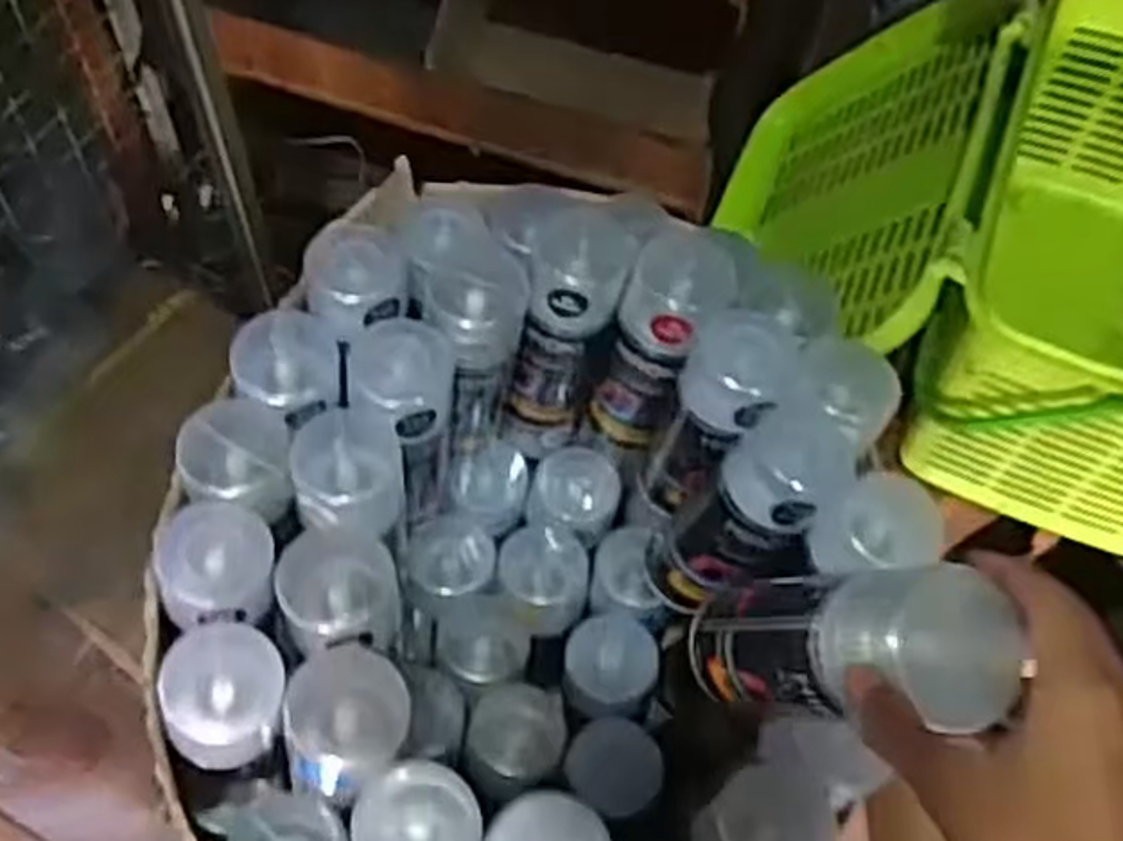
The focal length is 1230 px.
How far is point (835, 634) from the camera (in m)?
0.50
